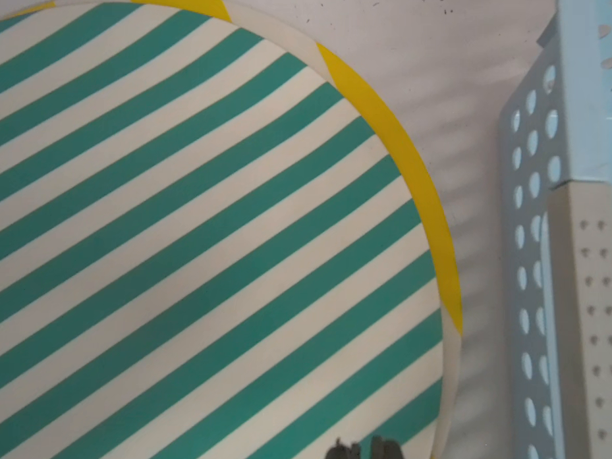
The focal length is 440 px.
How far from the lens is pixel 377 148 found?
0.191 metres

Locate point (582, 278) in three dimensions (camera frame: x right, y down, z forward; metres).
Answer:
(0.069, 0.011, 0.109)

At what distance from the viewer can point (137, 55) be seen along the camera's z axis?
0.200 metres

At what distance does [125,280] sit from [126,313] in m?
0.012

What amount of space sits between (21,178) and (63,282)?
47 mm

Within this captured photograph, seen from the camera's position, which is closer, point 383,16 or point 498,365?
point 498,365

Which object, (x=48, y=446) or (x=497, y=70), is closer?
(x=48, y=446)

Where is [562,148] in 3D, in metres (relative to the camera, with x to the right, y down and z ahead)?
(0.073, -0.022, 0.122)

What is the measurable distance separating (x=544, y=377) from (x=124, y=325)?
0.156 meters

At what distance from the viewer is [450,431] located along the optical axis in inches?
7.09

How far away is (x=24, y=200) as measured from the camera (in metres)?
0.191

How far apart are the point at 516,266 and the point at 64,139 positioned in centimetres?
19.6

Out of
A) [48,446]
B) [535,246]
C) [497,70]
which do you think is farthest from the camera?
[497,70]

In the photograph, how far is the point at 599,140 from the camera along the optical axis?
0.380 feet

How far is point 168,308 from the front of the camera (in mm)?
183

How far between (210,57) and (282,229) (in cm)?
8.2

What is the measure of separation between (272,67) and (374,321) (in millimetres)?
113

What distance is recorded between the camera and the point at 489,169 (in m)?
0.196

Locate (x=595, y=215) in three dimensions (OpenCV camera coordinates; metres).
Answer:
(0.074, -0.004, 0.111)

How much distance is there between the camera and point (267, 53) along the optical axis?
0.651ft

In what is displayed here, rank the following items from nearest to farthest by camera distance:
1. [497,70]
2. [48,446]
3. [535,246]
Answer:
[535,246], [48,446], [497,70]

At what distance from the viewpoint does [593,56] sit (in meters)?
0.120
